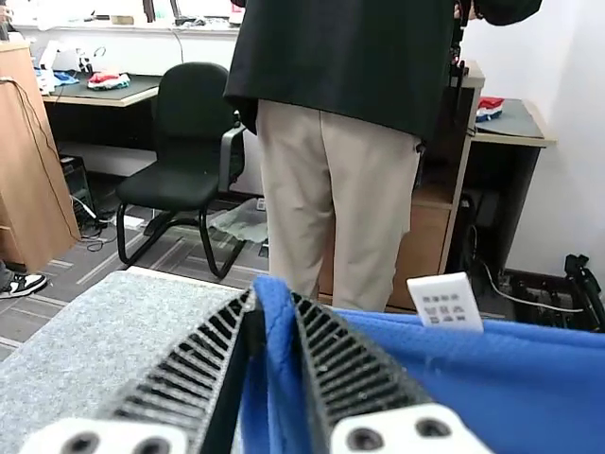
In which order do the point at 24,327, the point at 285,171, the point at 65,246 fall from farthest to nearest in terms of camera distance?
the point at 65,246 → the point at 24,327 → the point at 285,171

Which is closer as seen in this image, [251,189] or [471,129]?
[471,129]

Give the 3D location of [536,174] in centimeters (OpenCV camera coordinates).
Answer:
(82.9, -15.7, 145.8)

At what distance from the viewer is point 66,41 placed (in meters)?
2.094

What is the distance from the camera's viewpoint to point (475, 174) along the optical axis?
157.0 cm

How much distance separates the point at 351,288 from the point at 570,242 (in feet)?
3.286

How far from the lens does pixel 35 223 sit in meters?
1.842

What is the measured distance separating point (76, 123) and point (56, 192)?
1.588 feet

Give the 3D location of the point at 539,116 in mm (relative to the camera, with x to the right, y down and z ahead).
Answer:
(776, -325, 1349)

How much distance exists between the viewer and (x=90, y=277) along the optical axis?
1820 millimetres

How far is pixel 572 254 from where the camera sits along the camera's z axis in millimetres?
1525

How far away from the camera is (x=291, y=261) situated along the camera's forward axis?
3.391 feet

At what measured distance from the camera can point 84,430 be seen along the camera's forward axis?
2.82 inches

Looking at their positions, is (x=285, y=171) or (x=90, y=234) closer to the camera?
(x=285, y=171)

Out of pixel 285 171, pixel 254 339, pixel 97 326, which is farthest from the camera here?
pixel 285 171

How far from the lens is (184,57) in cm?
195.1

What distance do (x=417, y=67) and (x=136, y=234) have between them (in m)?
1.704

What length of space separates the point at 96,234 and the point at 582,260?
2067mm

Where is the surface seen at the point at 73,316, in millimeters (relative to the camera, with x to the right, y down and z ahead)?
(-363, 159, 724)

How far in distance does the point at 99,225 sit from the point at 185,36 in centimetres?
102.1

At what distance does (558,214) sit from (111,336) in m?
1.467

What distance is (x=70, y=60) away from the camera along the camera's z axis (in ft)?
6.711
